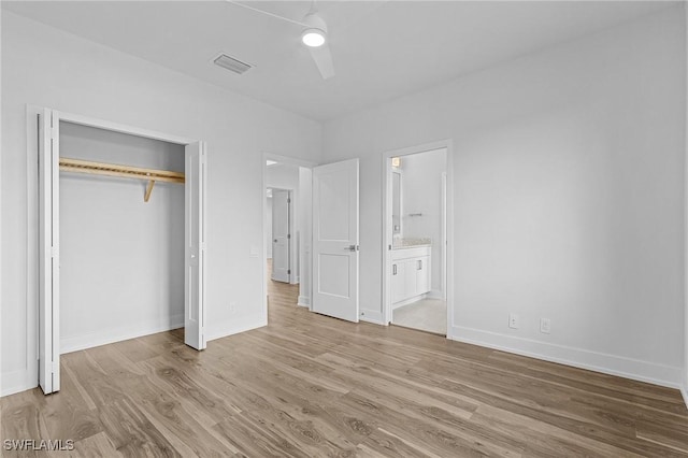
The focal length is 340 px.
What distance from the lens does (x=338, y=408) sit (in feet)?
7.68

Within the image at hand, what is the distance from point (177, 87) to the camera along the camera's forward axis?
365 cm

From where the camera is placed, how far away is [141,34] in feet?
9.72

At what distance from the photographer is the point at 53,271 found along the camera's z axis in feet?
8.52

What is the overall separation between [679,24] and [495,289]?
2.59 meters

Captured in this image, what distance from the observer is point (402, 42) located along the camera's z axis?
10.1 ft

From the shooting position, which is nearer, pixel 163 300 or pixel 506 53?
pixel 506 53

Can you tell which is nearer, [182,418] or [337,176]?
[182,418]

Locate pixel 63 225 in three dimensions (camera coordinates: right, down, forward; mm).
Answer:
(-2832, -38, 3426)

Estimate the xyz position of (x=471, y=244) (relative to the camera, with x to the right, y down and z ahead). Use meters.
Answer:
(1.39, 0.17, 3.69)

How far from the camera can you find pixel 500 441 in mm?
1964

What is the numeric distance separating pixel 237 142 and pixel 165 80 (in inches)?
38.3

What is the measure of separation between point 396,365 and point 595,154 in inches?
101

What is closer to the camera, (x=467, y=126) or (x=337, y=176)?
(x=467, y=126)

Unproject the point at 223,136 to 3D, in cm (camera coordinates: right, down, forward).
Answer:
(-144, -111, 404)

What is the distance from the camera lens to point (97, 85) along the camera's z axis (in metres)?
3.09

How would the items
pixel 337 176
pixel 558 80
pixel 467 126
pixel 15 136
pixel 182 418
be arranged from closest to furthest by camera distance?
1. pixel 182 418
2. pixel 15 136
3. pixel 558 80
4. pixel 467 126
5. pixel 337 176

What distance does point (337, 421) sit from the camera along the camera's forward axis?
2170mm

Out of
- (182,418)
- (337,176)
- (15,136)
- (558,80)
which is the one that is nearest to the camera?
(182,418)

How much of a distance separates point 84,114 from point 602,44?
458cm

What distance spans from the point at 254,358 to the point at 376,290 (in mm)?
1879

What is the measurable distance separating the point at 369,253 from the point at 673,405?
10.3 feet

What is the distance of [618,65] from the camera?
286 centimetres
